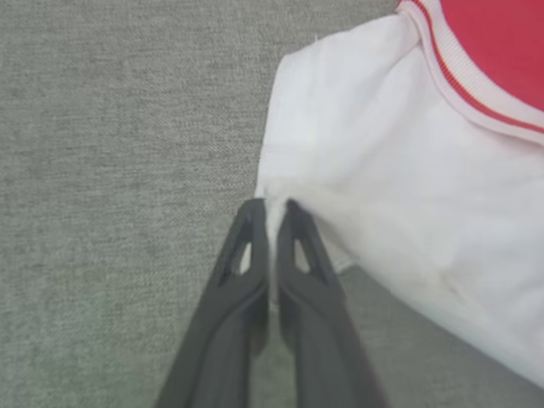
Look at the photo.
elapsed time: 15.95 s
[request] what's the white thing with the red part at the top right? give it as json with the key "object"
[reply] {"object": "garment"}
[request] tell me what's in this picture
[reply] a dark two-fingered gripper is pinching a fold of a white and red piece of clothing lying on a grey fabric-like surface.
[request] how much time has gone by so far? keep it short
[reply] 15.95 s
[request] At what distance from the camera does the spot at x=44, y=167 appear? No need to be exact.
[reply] 15 cm
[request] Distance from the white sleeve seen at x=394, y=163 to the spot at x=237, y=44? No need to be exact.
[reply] 7 cm
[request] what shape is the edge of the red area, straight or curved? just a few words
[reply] it's curved
